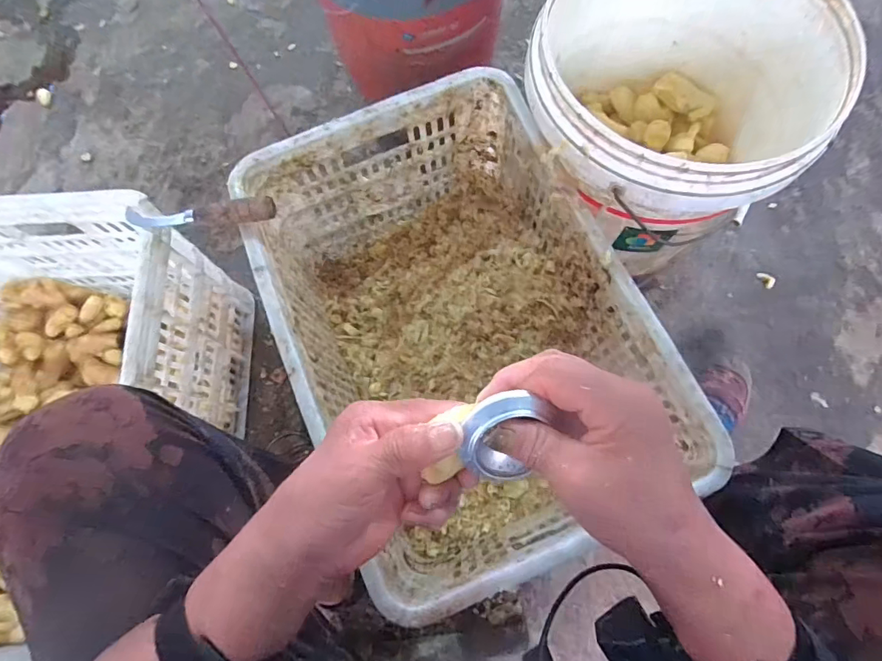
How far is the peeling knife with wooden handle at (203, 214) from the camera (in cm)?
51.7
